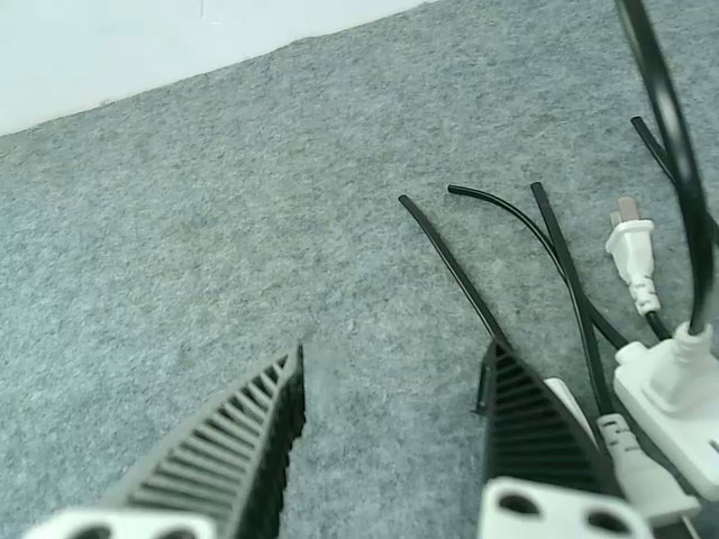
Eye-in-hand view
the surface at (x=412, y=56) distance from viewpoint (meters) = 0.37
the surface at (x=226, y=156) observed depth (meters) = 0.38
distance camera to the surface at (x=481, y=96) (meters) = 0.33
